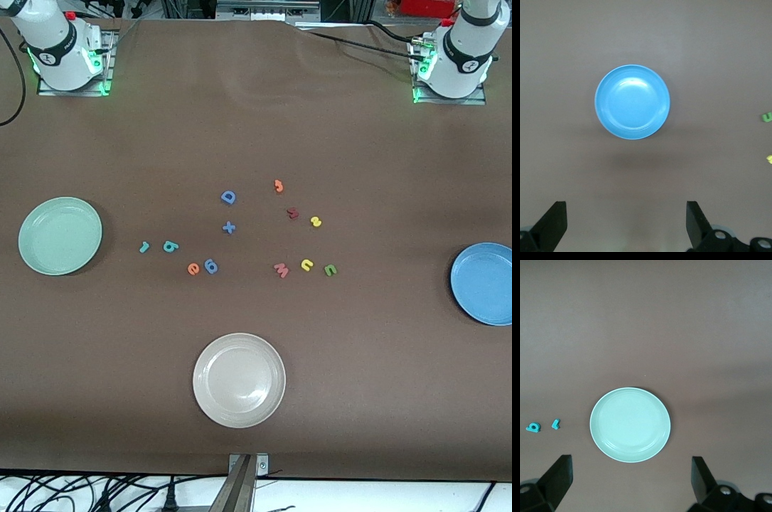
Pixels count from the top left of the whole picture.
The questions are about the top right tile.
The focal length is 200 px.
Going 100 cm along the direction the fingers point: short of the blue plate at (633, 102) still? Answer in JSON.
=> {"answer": false}
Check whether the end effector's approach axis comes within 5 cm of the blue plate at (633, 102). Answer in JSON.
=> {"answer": false}
